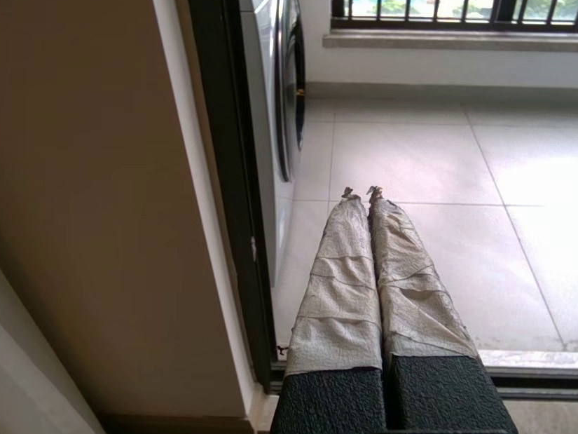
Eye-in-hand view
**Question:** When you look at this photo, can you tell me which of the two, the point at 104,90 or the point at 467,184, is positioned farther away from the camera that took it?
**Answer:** The point at 467,184

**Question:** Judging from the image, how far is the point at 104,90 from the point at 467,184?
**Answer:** About 1.74 m

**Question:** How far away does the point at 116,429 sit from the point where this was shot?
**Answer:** About 1.21 m

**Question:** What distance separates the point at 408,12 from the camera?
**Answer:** About 2.74 m

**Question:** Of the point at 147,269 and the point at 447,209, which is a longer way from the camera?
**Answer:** The point at 447,209

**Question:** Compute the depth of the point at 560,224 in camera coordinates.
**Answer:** About 1.69 m

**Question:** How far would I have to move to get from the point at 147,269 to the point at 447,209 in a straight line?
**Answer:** About 1.38 m

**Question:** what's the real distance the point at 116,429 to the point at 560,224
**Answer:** About 1.67 m

